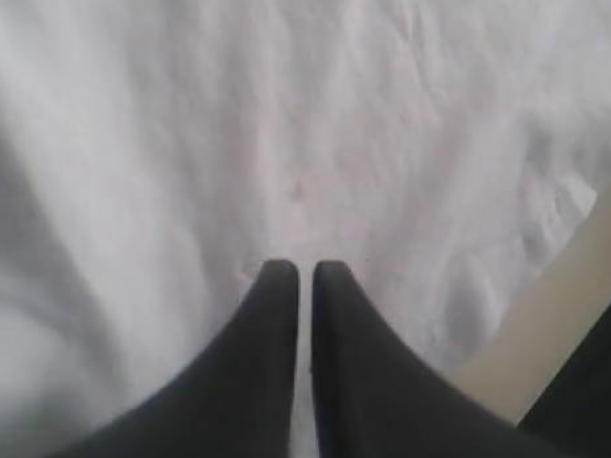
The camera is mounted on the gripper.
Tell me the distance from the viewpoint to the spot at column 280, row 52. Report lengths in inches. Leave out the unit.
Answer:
5.7
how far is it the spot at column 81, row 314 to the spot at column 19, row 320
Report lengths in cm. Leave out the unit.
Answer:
1.1
